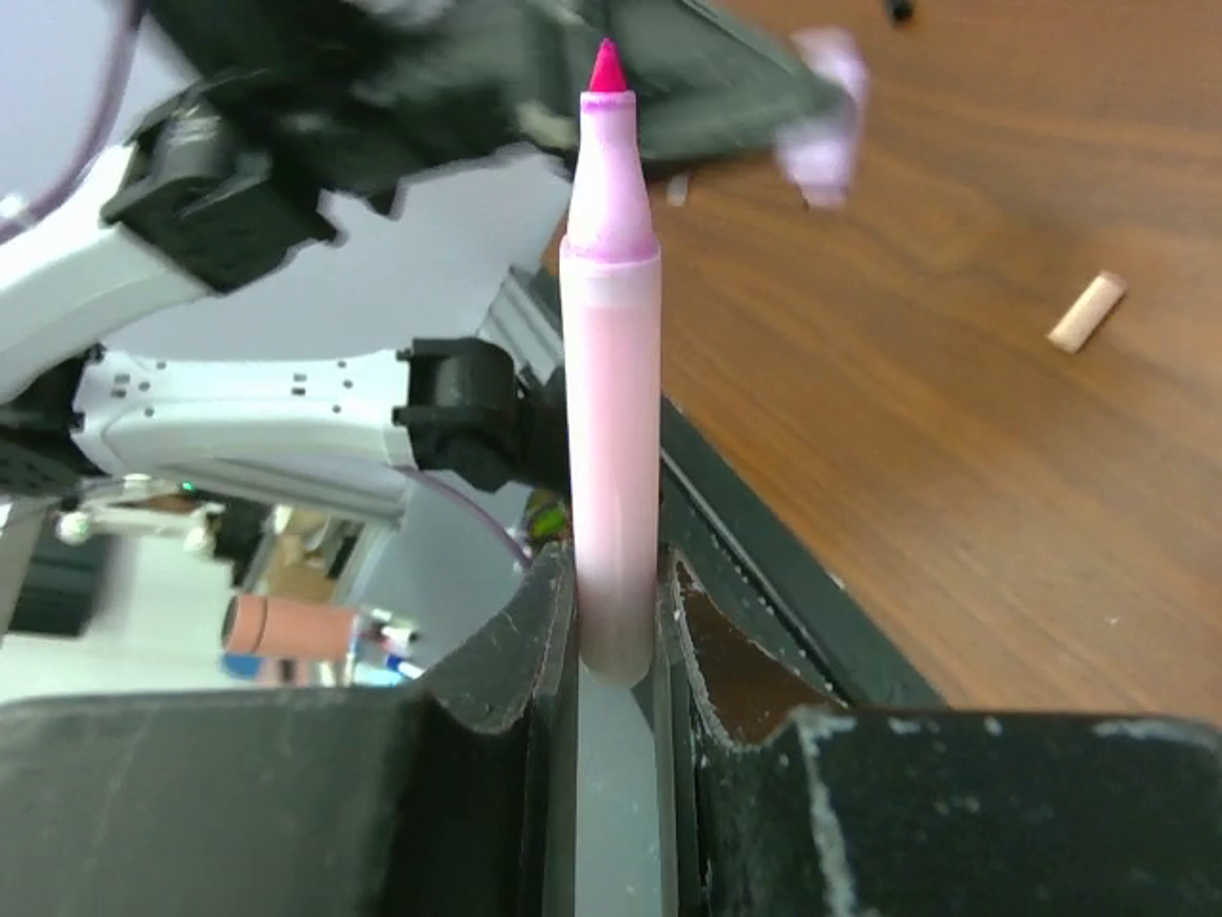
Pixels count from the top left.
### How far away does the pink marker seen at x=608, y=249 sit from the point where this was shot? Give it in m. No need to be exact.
The depth is 0.10 meters.

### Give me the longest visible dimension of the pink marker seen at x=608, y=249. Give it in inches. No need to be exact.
Probably 4 inches.

